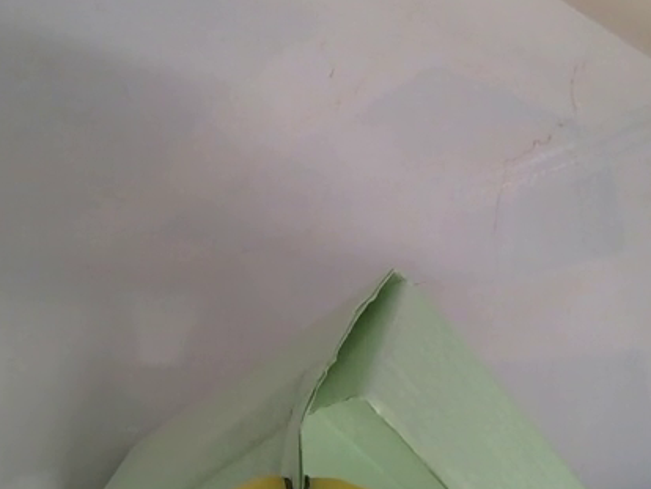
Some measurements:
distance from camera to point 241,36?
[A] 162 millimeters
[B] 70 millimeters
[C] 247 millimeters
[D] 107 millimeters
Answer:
[C] 247 millimeters
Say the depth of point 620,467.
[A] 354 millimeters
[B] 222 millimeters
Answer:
[A] 354 millimeters
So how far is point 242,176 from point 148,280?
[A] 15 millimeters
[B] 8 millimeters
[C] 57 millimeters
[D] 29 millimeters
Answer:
[C] 57 millimeters
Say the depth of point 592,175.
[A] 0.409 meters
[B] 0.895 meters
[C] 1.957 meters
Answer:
[A] 0.409 meters
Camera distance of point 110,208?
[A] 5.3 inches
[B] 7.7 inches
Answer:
[B] 7.7 inches
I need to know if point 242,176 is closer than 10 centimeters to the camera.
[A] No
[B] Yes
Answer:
[A] No
